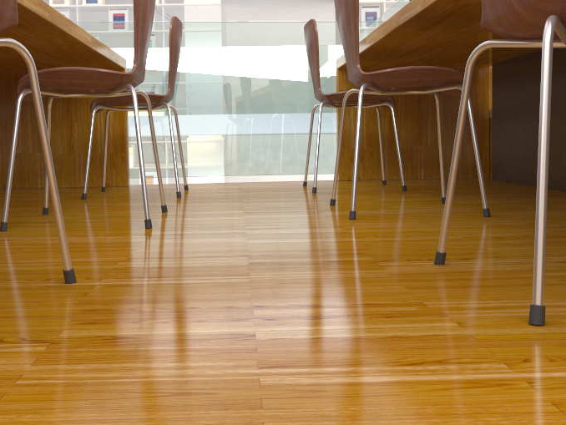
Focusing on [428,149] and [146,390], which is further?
[428,149]

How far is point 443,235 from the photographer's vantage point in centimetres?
126

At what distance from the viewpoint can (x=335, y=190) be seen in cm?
237

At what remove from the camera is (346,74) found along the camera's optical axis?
12.0ft

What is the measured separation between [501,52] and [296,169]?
1.16m

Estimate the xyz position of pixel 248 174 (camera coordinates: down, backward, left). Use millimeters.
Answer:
(-189, -3710, 175)

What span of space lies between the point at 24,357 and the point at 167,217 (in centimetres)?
135

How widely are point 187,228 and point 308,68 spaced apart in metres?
2.05

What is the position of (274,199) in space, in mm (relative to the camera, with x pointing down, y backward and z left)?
(-45, -2636, 32)

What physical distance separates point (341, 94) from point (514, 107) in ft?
2.85

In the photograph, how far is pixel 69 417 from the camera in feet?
1.94

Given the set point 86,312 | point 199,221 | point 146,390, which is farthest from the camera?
point 199,221

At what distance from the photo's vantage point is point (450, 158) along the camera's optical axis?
3.74 meters

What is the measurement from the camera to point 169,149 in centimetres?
364

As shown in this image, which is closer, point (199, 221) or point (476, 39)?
point (199, 221)

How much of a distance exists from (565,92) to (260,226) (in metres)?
1.54

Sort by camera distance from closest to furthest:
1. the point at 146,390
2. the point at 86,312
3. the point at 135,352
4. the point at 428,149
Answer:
1. the point at 146,390
2. the point at 135,352
3. the point at 86,312
4. the point at 428,149

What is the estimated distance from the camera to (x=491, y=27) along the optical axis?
1.13m

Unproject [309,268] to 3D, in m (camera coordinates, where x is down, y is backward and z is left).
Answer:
(0.09, -1.25, -0.04)

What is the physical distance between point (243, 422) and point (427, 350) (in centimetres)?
26

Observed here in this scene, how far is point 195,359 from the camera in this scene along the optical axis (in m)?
0.74

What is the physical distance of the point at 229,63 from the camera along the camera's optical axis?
3643mm

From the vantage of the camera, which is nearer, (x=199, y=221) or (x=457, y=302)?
(x=457, y=302)
